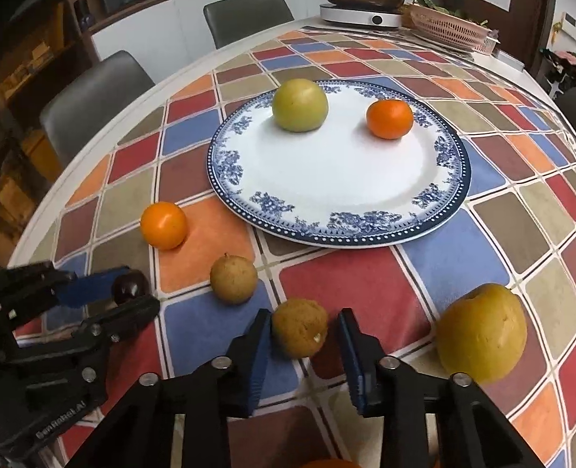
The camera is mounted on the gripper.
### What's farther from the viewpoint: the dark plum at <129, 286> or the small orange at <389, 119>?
the small orange

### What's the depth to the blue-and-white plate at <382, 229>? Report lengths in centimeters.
approx. 13.6 cm

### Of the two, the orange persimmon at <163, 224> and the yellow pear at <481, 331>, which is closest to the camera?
the yellow pear

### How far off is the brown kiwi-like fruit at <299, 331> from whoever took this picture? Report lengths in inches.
approx. 4.0 in

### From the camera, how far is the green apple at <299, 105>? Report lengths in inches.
approx. 7.3 in

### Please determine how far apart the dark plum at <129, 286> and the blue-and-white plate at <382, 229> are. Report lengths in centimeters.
approx. 15.4 cm

